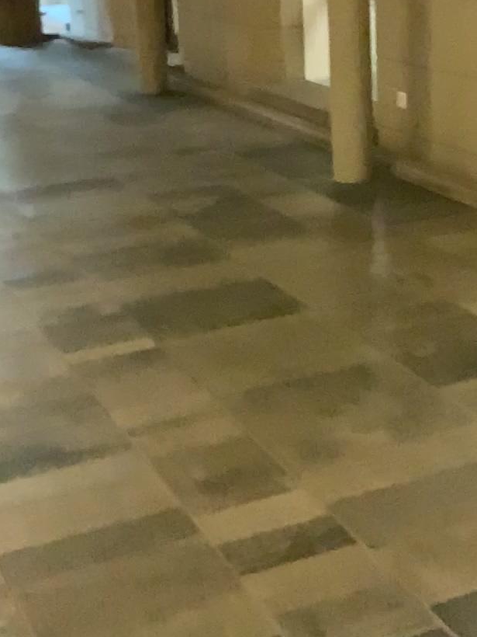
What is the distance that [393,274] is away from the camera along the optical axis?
15.2ft

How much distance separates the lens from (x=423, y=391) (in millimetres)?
3680

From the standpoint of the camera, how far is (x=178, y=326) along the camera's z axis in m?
4.27

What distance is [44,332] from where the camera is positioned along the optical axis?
4.32m

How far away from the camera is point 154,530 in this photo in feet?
9.96

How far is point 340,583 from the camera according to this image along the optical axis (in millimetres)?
2758

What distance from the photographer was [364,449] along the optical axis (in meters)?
3.36
